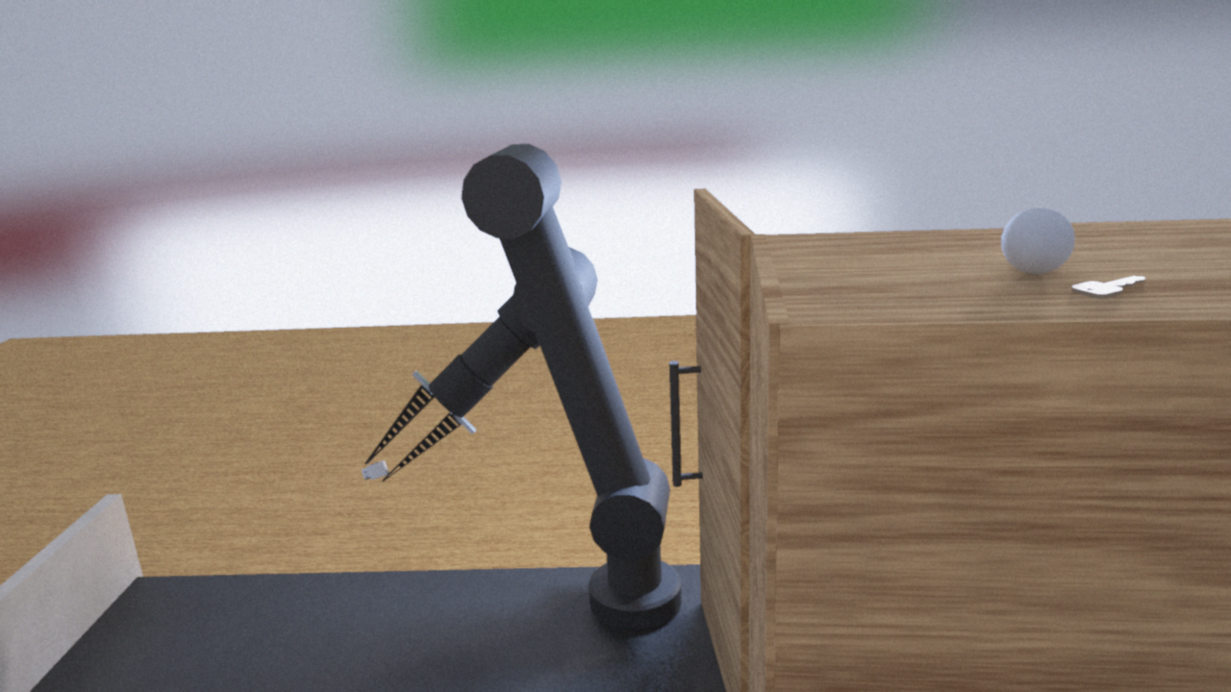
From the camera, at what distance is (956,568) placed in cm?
53.7

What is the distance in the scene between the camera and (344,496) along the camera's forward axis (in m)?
3.355

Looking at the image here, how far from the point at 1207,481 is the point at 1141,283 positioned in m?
0.124

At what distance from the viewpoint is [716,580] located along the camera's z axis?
97.6cm

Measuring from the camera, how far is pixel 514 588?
1170 mm

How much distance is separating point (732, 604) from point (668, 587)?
22.0 centimetres

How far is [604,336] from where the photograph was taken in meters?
4.991

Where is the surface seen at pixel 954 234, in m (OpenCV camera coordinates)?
(0.265, -0.088, 0.688)

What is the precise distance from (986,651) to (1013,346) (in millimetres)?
204

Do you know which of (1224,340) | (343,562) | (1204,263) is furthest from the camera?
(343,562)

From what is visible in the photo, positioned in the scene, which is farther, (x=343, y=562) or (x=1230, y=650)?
(x=343, y=562)

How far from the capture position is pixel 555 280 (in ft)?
3.166

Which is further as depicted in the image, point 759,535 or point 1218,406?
point 759,535

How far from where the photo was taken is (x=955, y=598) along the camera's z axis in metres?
0.544

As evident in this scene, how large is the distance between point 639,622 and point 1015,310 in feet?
2.288

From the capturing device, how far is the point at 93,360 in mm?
5018

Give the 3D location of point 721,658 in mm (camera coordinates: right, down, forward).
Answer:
(119, 349, 981)

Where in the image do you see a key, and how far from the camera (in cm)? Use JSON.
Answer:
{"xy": [1106, 287], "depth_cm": 52.5}

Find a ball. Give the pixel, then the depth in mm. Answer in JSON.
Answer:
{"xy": [1038, 240], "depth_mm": 547}
